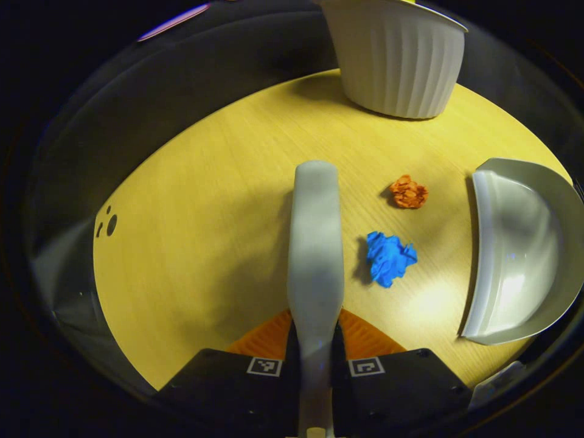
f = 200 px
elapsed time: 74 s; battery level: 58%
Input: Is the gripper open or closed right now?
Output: Closed, around a pale handle-like object.
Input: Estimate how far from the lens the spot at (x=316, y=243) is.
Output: roughly 4 inches
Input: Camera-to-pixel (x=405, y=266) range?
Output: roughly 6 inches
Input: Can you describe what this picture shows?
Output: A gripper holds a long pale grey object over a yellowish wooden table with crumpled blue and orange pieces, a ribbed pale pot and a grey dustpan-like scoop.
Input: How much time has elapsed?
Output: 74 s
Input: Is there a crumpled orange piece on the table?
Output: Yes, there is.
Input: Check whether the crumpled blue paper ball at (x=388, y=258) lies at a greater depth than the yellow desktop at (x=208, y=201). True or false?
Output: false
